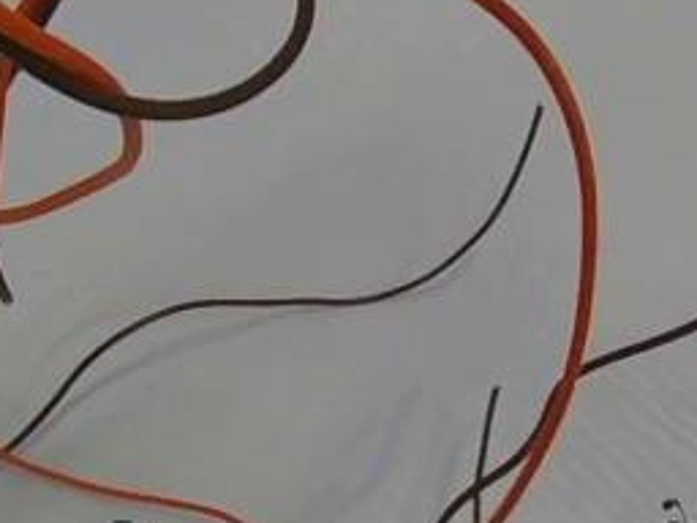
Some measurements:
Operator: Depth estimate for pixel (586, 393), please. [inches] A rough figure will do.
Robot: 11 in
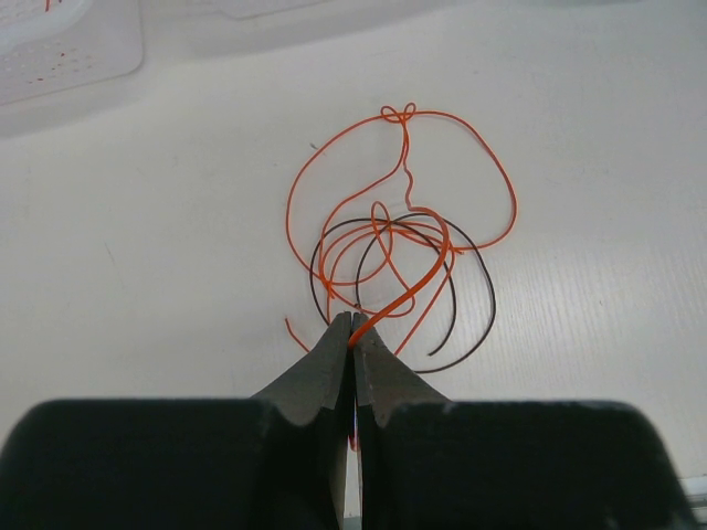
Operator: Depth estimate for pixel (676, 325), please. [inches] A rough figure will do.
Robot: 11 in
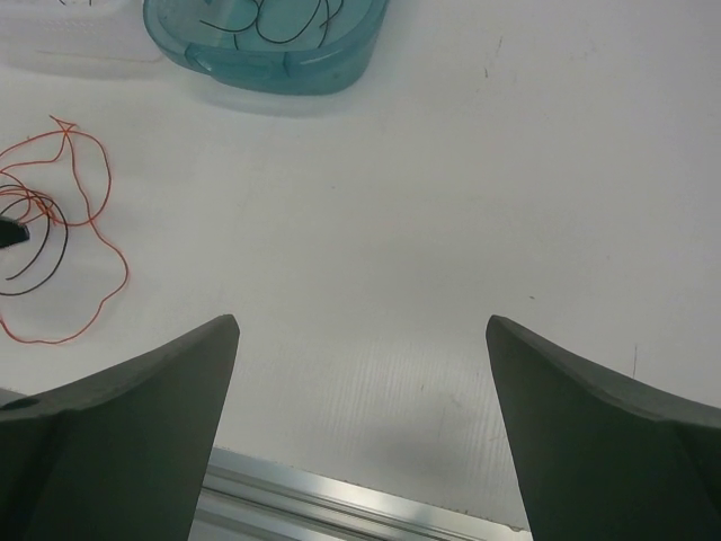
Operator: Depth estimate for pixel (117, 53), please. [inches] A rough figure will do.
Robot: 20 in
